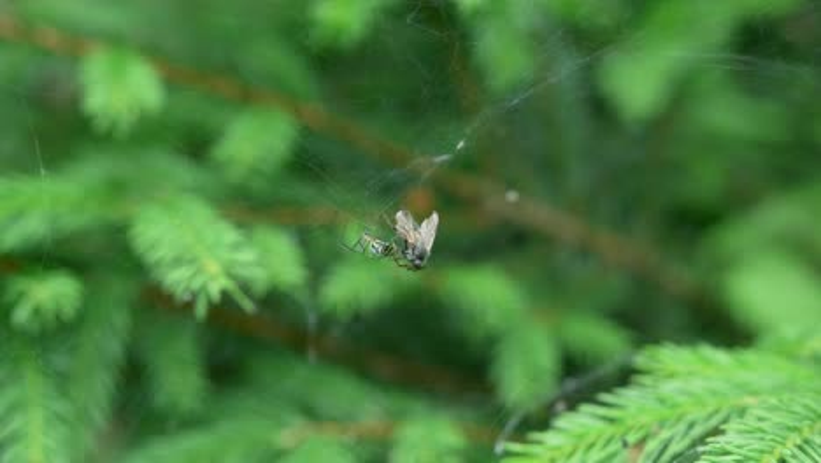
### Find the true width of the spruce branch at x=195, y=253. Report lengths in inches. Tell me briefly.
About 0.6 inches across.

### How far from the camera would you say the spruce branch at x=195, y=253 is? Report lengths in inches. Tell me briefly.
Roughly 10.1 inches.

